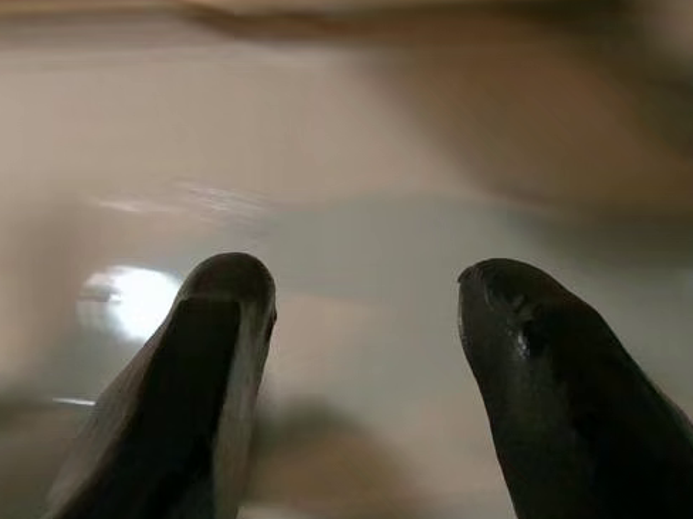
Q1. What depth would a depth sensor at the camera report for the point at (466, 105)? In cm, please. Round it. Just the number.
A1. 87

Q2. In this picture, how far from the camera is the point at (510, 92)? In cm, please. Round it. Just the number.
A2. 88

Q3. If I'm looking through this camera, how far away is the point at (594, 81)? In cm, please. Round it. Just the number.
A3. 88

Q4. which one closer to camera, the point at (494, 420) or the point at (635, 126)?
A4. point at (494, 420)

